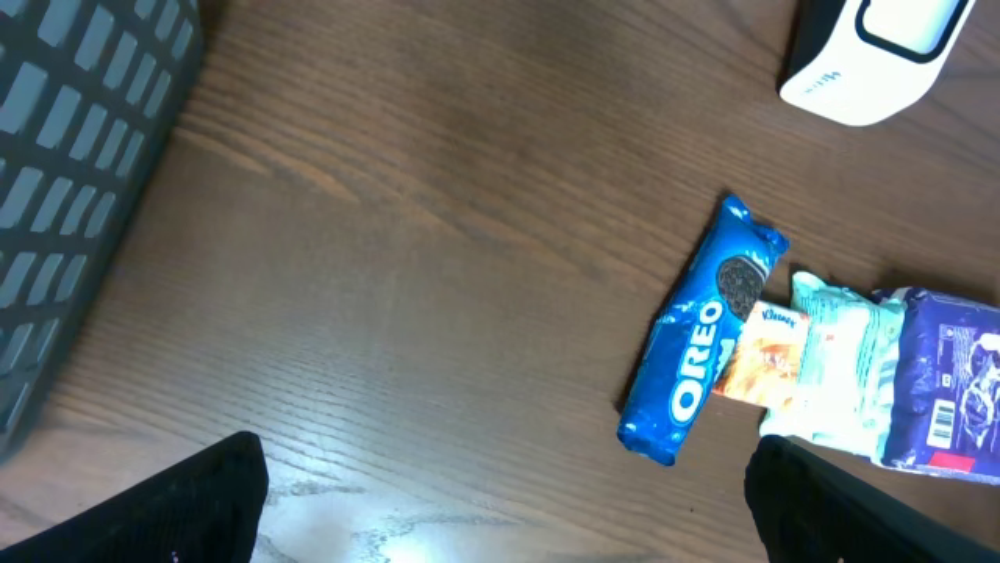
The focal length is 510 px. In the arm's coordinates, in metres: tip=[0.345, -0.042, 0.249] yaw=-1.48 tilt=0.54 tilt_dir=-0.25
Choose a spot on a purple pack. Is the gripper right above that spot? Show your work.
Purple pack: pixel (942, 444)
Going straight down, the gripper lands at: (427, 349)
Error right in the picture ≈ 0.350 m
Error up in the picture ≈ -0.062 m
Picture right, in the arm's axes = (cos(yaw), sin(yaw)) = (cos(-1.48), sin(-1.48)) = (0.091, -0.996)
Picture up, in the arm's axes = (-sin(yaw), cos(yaw)) = (0.996, 0.091)
Move = error right × picture right + error up × picture up = 0.350 × (0.091, -0.996) + (-0.062) × (0.996, 0.091) = (-0.030, -0.354) m
Target = tip + move = (0.345, -0.042) + (-0.030, -0.354) = (0.315, -0.396) m
Distance to move = √((-0.030)² + (-0.354)²) = 0.355 m
Lined up (within 0.02 m)? 0.355 ≥ 0.02, so no
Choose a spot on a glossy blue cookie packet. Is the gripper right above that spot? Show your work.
Glossy blue cookie packet: pixel (696, 330)
Going straight down, the gripper lands at: (427, 349)
Error right in the picture ≈ 0.181 m
Error up in the picture ≈ 0.015 m
Picture right, in the arm's axes = (cos(yaw), sin(yaw)) = (cos(-1.48), sin(-1.48)) = (0.091, -0.996)
Picture up, in the arm's axes = (-sin(yaw), cos(yaw)) = (0.996, 0.091)
Move = error right × picture right + error up × picture up = 0.181 × (0.091, -0.996) + 0.015 × (0.996, 0.091) = (0.031, -0.179) m
Target = tip + move = (0.345, -0.042) + (0.031, -0.179) = (0.376, -0.221) m
Distance to move = √(0.031² + (-0.179)²) = 0.182 m
Lined up (within 0.02 m)? 0.182 ≥ 0.02, so no
